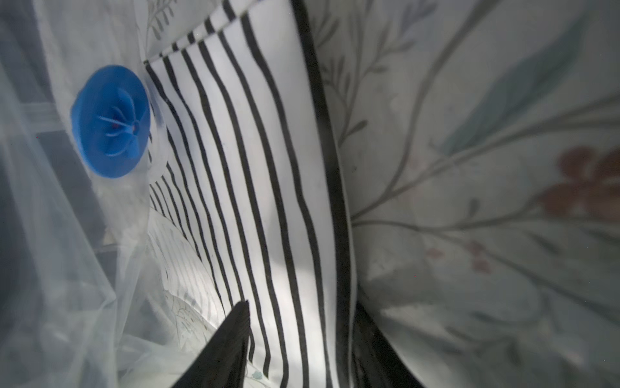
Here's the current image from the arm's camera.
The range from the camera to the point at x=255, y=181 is 9.9 centimetres.
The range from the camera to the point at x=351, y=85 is 6.5 centimetres.
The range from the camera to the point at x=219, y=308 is 18.3 centimetres.
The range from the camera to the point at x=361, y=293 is 8.7 centimetres.
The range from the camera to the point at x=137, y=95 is 11.6 centimetres.
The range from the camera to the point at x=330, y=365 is 10.8 centimetres.
